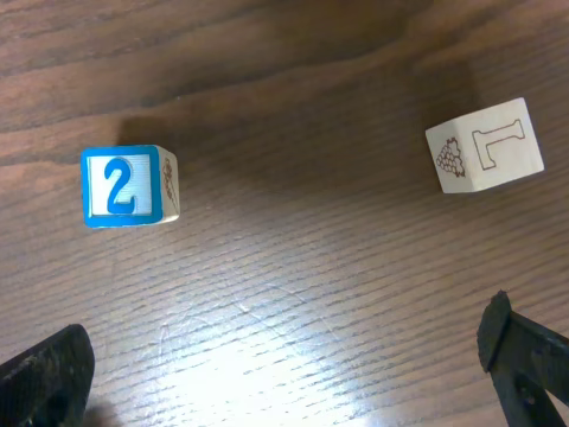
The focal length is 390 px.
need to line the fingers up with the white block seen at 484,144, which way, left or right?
right

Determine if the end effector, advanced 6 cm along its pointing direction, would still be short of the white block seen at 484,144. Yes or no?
yes

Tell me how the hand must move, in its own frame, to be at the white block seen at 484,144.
right 8.0 cm; up 3.3 cm; forward 7.7 cm

